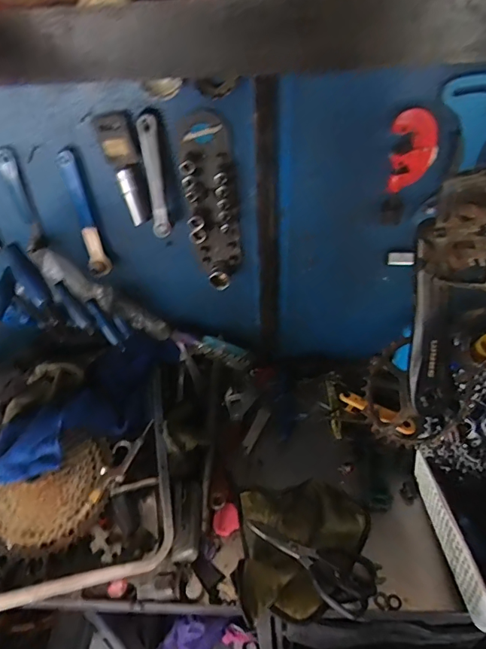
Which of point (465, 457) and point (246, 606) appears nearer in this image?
point (246, 606)

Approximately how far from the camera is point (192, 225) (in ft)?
2.106

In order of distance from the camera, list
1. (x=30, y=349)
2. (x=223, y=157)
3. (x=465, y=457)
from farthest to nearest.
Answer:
(x=30, y=349)
(x=465, y=457)
(x=223, y=157)

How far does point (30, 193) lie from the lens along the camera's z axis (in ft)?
2.133

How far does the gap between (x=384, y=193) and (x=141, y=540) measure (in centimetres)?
57.4

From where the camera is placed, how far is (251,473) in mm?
735

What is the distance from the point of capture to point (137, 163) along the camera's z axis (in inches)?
23.29

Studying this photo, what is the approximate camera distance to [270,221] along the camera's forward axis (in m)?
0.652

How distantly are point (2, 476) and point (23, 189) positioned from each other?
1.311 feet

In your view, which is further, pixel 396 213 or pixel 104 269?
pixel 104 269

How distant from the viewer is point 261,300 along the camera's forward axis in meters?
0.762

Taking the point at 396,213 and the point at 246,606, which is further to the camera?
the point at 396,213

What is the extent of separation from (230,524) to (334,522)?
0.492 ft

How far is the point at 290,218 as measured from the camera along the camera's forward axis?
70.2 cm

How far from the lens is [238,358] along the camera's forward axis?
0.832 metres

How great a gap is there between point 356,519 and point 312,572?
105 millimetres

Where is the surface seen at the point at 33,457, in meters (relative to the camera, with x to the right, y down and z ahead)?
(-0.283, 0.179, 0.604)

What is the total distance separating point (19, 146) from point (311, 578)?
2.274 ft

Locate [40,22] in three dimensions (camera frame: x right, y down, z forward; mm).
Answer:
(-142, -211, 313)

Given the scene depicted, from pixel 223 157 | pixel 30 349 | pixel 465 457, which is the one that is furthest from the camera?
pixel 30 349

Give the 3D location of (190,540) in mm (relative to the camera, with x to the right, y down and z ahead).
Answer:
(-72, 298, 617)

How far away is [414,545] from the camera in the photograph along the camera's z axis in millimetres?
682

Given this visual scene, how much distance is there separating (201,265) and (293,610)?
0.495m
